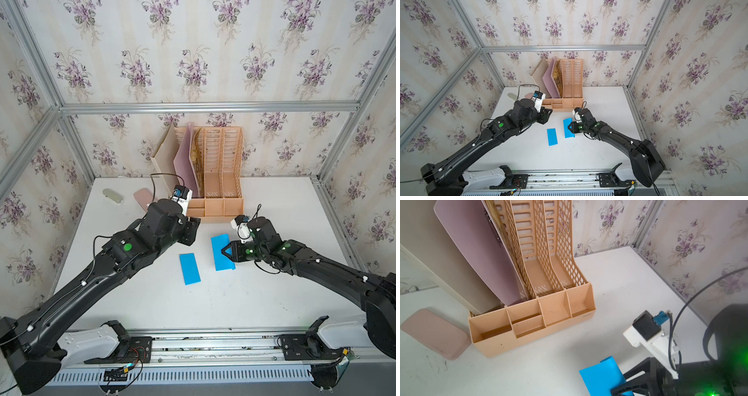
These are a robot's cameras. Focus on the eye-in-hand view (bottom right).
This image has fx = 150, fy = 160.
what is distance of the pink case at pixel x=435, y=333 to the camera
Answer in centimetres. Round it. Roughly 37 centimetres
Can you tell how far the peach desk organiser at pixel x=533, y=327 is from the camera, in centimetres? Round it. Roughly 41 centimetres
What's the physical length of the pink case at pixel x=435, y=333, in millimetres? Roughly 169 millimetres
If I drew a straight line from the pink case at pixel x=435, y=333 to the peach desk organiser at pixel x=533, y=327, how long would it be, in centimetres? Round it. Roughly 24 centimetres
